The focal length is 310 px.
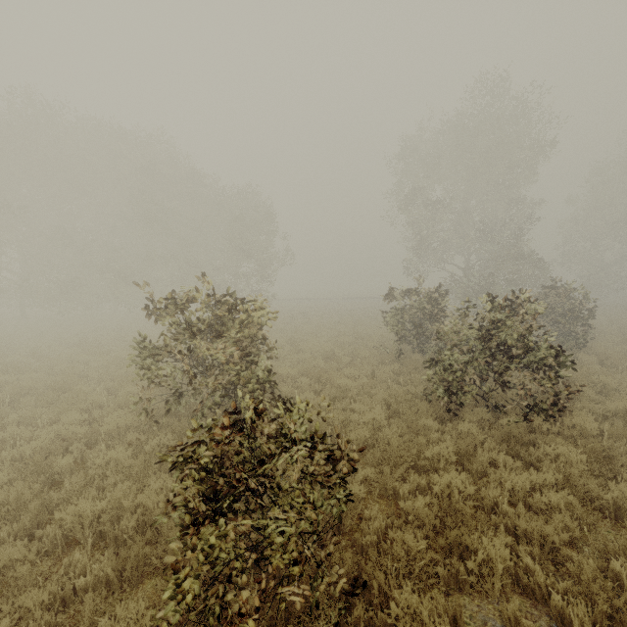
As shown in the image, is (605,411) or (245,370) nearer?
(245,370)

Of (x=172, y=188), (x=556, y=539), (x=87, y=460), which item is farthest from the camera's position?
(x=172, y=188)

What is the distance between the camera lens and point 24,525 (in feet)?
15.1

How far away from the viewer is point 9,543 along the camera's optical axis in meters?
4.28

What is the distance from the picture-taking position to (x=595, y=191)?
3189cm

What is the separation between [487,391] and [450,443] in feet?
8.61

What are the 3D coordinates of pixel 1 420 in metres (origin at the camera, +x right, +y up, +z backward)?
(-7.52, -2.59, -7.55)

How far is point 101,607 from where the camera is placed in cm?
373

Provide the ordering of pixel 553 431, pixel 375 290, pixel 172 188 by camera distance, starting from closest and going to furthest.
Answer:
pixel 553 431 → pixel 172 188 → pixel 375 290

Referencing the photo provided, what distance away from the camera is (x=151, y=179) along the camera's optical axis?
24391 mm

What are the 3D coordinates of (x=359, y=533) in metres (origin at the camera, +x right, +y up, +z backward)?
(0.69, -3.35, -4.77)

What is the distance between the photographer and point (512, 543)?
411 cm

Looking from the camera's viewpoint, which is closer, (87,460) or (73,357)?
(87,460)

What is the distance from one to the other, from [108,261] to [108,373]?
62.5ft

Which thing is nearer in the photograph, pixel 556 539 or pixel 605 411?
pixel 556 539

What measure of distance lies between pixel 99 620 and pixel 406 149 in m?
30.7

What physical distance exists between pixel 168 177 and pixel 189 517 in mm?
29949

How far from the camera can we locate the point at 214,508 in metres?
2.88

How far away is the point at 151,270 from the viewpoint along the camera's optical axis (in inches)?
1093

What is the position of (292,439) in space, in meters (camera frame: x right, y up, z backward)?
(-0.20, -1.20, -2.98)

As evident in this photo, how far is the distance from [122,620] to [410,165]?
29.2 m

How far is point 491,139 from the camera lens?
77.2 feet
